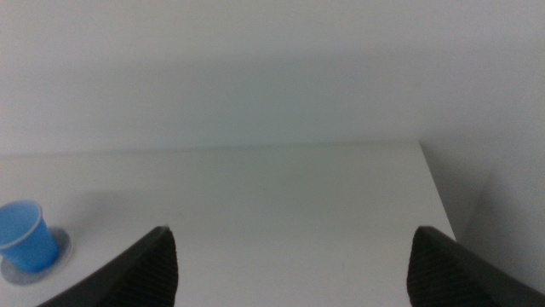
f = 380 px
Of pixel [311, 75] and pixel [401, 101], pixel [311, 75] is higher.
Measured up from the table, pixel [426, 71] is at five inches.
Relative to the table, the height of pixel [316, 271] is zero inches.
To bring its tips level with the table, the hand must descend fourteen inches.
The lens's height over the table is eighteen inches.
